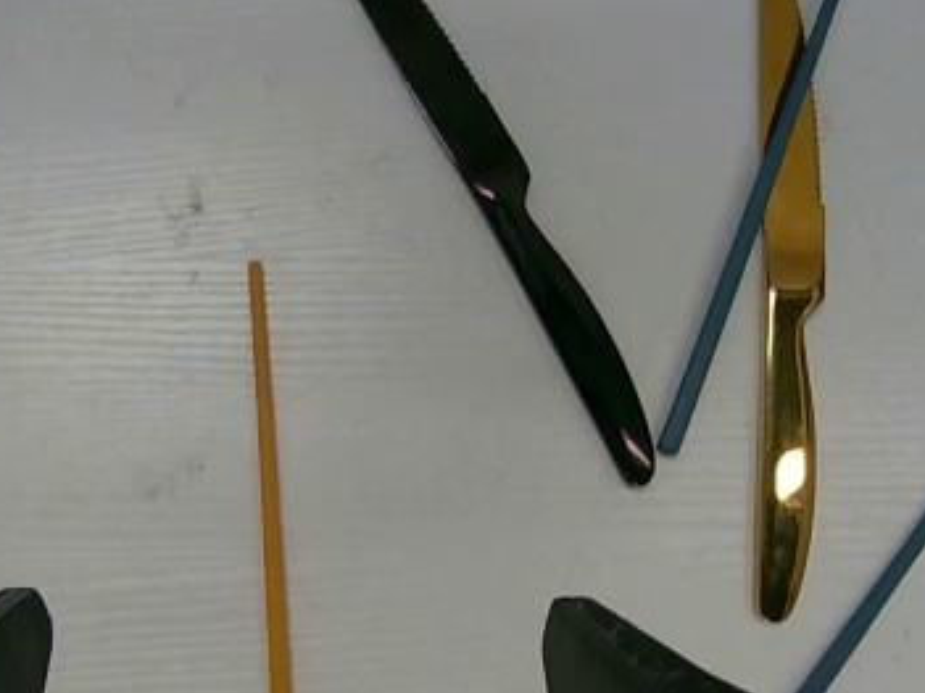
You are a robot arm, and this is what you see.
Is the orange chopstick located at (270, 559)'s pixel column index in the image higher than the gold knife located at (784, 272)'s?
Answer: no
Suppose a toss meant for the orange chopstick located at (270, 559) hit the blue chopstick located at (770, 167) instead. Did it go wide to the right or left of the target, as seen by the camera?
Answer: right
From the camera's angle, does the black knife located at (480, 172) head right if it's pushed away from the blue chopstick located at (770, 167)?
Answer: no
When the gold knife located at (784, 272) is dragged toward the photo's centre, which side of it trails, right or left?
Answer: right
